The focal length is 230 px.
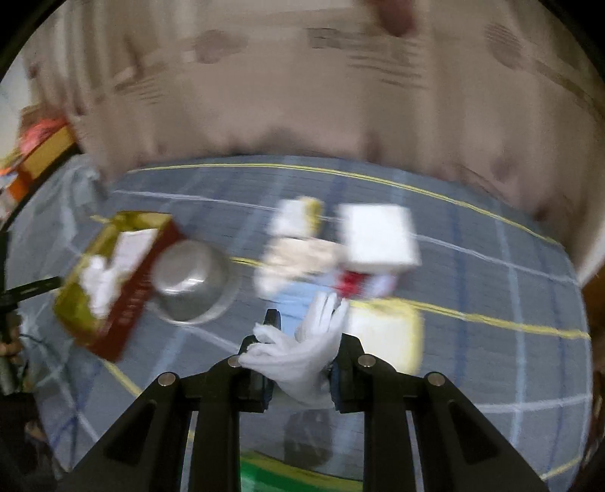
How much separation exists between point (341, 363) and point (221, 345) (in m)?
0.189

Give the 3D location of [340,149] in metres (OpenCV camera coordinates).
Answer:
(0.076, -0.204, 0.403)

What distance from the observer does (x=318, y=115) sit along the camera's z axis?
0.360 meters

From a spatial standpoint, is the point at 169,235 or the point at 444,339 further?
the point at 169,235

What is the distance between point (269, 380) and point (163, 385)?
41 mm

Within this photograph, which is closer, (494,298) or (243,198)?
(494,298)

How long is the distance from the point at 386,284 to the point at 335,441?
6.75 inches

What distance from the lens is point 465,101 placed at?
238mm

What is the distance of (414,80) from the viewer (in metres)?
0.246

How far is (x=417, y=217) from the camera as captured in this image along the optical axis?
333mm

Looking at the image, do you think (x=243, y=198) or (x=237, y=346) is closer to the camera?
(x=237, y=346)

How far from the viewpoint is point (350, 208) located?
0.249 m

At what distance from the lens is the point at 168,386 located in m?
0.062

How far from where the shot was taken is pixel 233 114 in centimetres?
39.2

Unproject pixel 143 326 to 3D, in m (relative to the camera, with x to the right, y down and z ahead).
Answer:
(-0.210, 0.092, 0.249)

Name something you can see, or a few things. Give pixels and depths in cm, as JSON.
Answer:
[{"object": "white block", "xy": [378, 237], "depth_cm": 23.2}, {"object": "plaid bed cover", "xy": [492, 341], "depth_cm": 19.8}, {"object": "white glove", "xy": [303, 360], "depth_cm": 8.4}, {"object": "steel bowl", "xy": [191, 282], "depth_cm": 24.4}, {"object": "gold-lined box", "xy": [129, 299], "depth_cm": 24.2}]

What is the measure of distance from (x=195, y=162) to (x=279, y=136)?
0.244 metres

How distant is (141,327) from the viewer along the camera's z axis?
0.247 meters
